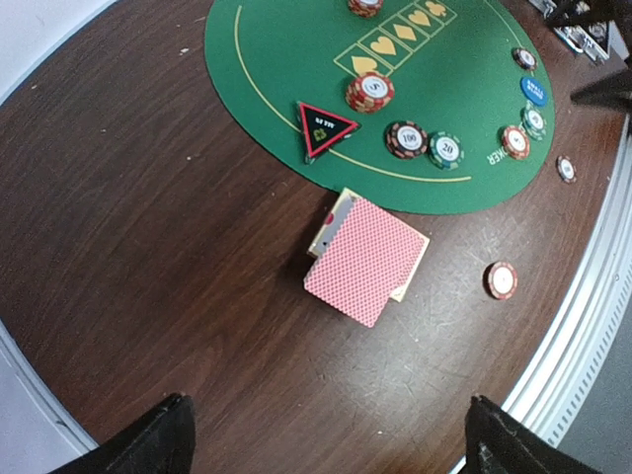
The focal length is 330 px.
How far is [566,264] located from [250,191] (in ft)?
1.236

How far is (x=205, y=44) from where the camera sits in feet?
1.025

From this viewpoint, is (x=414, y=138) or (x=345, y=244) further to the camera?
(x=414, y=138)

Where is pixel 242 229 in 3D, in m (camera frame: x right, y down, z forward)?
(-0.073, -0.015, 0.289)

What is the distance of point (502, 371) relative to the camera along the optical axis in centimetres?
30.3

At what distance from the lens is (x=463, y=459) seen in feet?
0.925

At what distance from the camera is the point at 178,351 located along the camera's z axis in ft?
0.868

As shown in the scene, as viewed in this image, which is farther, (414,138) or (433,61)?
(433,61)

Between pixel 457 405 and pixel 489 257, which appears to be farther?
pixel 489 257

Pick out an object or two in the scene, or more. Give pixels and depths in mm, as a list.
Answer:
- red chip (369,91): 301 mm
- red-edged triangle marker (323,126): 302 mm

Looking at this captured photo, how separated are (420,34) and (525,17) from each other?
0.881ft

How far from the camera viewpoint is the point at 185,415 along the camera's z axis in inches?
3.56

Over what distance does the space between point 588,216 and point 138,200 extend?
1.778 feet

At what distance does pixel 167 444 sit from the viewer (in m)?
0.076

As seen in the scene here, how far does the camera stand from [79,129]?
279mm

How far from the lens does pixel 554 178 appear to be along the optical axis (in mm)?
354

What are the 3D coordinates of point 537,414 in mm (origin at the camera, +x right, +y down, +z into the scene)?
(249, 195, 299)

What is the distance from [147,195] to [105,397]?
0.199 meters
